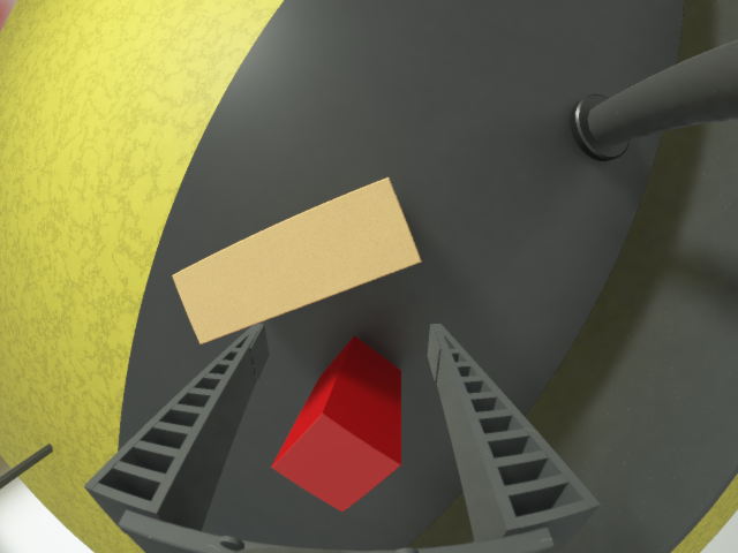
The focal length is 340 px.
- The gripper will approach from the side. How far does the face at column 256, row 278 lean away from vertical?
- Roughly 90 degrees.
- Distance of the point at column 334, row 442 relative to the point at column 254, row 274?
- Roughly 0.15 m.
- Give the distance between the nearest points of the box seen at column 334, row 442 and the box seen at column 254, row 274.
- Roughly 0.07 m.
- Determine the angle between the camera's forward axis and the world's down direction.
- Roughly 9 degrees.
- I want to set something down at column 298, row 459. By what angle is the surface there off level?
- Roughly 0 degrees.
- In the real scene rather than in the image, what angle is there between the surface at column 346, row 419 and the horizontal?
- Roughly 90 degrees.
